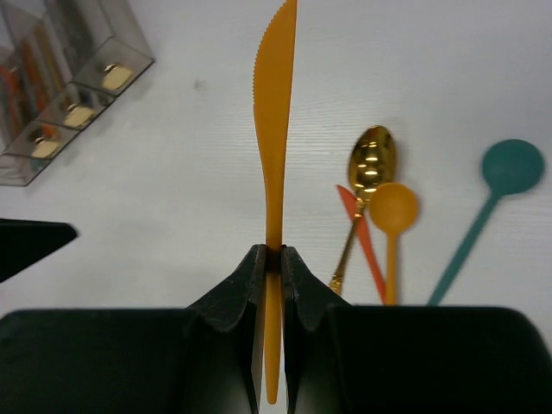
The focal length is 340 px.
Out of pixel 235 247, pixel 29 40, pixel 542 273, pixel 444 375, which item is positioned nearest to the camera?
pixel 444 375

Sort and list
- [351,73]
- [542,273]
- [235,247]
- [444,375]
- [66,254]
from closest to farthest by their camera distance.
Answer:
[444,375] < [542,273] < [351,73] < [235,247] < [66,254]

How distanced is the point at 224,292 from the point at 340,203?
0.796 feet

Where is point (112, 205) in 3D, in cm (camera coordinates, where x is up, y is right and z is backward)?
(0.0, -21.4, -45.1)

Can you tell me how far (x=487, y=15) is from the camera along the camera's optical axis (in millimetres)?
272

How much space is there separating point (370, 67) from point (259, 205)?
17.0cm

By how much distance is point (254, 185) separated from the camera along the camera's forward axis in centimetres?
36.0

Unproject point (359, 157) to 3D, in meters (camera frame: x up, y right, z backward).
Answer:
(0.041, 0.073, -0.287)

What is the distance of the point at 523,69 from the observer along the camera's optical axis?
26.0 centimetres

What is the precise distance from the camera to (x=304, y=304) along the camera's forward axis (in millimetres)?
81

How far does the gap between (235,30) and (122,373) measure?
406 mm

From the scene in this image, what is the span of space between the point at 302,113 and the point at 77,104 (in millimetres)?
296

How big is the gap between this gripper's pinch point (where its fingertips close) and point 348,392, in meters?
0.114

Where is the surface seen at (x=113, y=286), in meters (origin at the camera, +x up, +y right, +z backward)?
(-0.107, -0.211, -0.447)

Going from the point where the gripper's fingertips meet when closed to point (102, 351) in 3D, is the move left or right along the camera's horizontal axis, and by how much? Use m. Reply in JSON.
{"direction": "left", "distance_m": 0.016}

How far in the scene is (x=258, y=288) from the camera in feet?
0.330

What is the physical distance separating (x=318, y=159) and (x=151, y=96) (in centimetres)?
24.1

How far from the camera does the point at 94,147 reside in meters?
0.472

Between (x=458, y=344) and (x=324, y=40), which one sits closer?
(x=458, y=344)

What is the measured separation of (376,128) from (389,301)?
0.147 m

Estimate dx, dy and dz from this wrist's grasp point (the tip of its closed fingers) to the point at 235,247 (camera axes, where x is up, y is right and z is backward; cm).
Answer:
(-2.5, -4.0, -21.8)

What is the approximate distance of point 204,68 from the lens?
0.393 metres

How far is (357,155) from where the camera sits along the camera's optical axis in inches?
11.36

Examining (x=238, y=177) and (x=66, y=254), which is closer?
(x=238, y=177)

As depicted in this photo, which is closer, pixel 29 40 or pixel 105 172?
pixel 105 172

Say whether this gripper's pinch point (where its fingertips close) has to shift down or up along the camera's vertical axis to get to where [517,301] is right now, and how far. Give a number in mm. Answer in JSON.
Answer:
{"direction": "down", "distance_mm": 53}

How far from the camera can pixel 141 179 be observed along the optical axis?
431mm
